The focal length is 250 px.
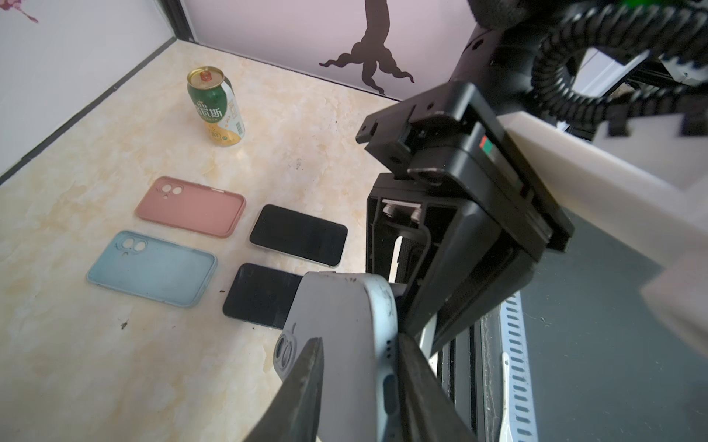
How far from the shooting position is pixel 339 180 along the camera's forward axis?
474 mm

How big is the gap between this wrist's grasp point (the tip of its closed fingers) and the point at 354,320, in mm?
11

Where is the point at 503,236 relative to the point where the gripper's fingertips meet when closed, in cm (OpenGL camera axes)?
(6.0, 4.1, -0.7)

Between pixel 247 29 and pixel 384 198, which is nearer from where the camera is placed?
pixel 384 198

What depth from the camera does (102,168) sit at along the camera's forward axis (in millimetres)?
418

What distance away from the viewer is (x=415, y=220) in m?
0.11

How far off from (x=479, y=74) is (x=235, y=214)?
39.4 cm

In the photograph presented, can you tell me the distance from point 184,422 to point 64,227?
1.049ft

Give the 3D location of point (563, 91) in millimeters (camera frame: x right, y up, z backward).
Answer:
(82, 45, -98)

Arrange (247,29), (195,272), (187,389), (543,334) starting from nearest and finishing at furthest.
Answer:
(187,389), (195,272), (543,334), (247,29)

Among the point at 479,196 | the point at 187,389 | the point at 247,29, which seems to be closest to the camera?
the point at 479,196

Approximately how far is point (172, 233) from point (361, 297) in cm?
40.3

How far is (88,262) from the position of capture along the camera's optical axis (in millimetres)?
344

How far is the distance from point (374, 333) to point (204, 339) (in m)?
0.33

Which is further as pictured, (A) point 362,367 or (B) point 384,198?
(B) point 384,198

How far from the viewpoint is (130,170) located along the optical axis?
424 millimetres

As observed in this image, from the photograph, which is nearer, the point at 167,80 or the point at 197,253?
the point at 197,253

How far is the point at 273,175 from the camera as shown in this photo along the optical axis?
459 millimetres

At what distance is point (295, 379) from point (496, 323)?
1.311 feet

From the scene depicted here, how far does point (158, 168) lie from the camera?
43.3 centimetres

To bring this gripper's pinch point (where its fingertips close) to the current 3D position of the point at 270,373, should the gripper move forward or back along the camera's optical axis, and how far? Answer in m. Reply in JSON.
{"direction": "forward", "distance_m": 0.215}

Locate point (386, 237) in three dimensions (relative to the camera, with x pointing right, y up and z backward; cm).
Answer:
(1.6, -1.2, -13.1)

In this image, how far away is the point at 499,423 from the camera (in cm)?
31.5

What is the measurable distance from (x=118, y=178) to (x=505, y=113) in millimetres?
555

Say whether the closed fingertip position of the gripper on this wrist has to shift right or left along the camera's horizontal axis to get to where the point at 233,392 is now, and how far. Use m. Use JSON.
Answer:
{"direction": "left", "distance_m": 0.147}

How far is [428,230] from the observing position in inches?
3.72

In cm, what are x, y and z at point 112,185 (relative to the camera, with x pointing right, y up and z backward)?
(-40.0, 3.9, -40.5)
